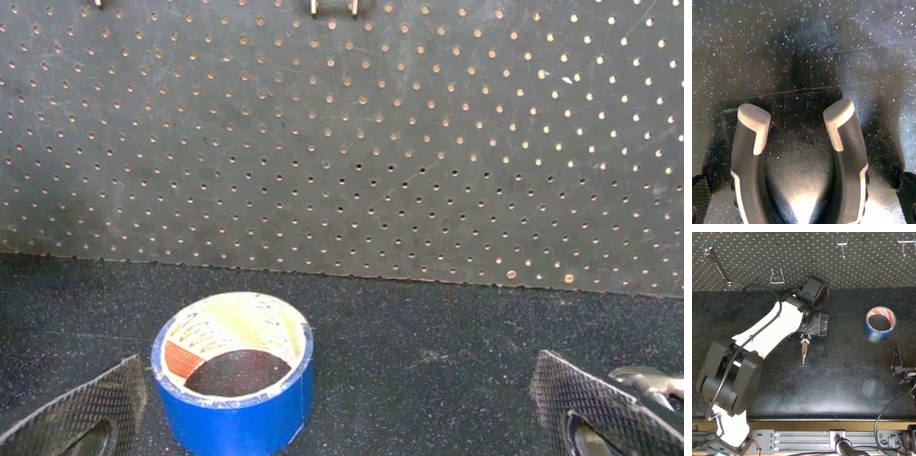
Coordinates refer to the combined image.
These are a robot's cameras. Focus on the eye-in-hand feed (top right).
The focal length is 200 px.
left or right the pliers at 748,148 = Left.
